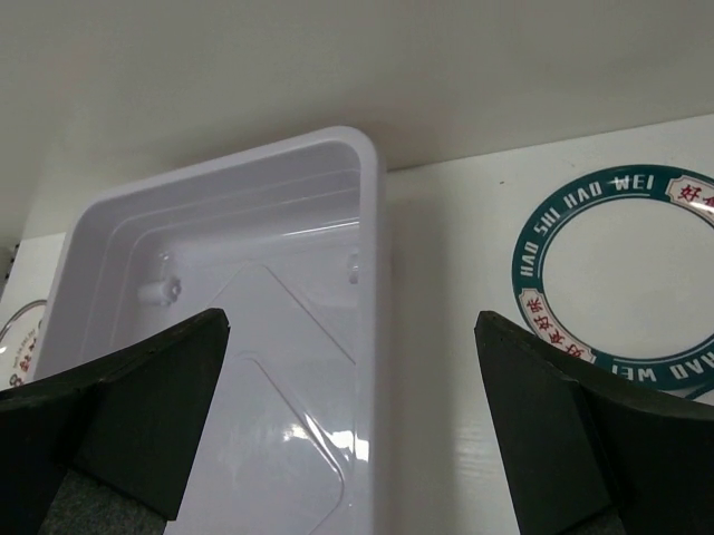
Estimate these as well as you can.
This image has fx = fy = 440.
1. Left or right of the gripper: the translucent plastic bin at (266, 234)?
left
2. Along the approach direction, how far is the translucent plastic bin past the fingertips in cm? Digits only.
27.1
